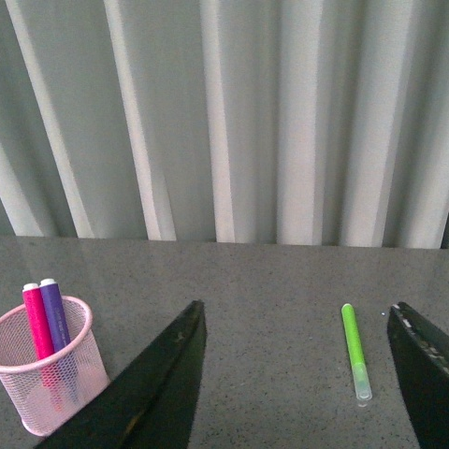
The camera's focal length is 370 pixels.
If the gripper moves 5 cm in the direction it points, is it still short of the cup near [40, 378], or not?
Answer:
yes
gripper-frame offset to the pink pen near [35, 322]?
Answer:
Looks like 21.6 cm left, 17.4 cm down and 17.4 cm forward.
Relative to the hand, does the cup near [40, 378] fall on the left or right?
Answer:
Left for the cup near [40, 378].
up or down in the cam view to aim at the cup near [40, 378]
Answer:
Down, as the camera sees it.
